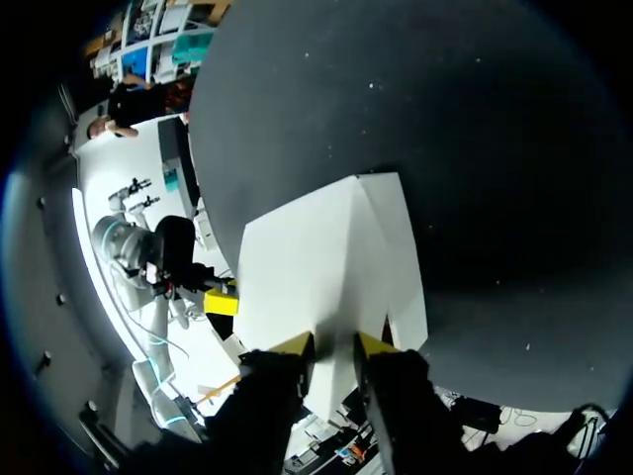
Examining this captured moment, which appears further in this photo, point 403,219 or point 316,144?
point 316,144

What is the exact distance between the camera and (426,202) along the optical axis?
0.121 metres

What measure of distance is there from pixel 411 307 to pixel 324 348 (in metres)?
0.069

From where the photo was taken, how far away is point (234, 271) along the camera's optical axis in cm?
67.7

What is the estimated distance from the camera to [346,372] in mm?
101

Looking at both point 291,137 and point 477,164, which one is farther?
point 291,137

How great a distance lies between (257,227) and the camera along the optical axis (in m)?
0.203

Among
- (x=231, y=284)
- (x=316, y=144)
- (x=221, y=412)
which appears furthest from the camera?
(x=231, y=284)

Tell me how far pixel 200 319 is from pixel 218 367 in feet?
5.783

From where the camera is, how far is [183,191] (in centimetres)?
127.4

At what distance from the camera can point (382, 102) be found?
0.357ft

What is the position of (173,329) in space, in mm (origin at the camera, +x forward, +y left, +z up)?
(2261, 2313, -1108)

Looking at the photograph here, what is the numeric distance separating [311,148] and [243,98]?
0.174 metres

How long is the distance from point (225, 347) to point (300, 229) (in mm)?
3477

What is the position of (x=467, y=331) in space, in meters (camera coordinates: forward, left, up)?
(0.131, -0.109, -0.061)

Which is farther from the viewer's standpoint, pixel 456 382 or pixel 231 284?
pixel 231 284

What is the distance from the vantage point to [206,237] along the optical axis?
7.988 feet

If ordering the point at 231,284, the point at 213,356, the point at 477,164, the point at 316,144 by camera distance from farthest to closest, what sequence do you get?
the point at 213,356
the point at 231,284
the point at 316,144
the point at 477,164

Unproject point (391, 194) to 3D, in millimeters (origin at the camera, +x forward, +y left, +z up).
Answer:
(115, -36, 35)

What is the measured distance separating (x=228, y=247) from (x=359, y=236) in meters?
0.593

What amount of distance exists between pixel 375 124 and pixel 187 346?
11.517ft

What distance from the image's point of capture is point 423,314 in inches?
5.80

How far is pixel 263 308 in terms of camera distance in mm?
170
